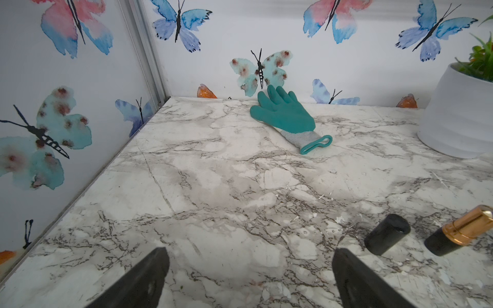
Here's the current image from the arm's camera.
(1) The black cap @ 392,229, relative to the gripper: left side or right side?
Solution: Right
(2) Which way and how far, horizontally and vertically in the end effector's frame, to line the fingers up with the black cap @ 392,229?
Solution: Right 5.1 inches, down 1.4 inches
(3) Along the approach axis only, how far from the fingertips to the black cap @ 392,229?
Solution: 1.9 inches
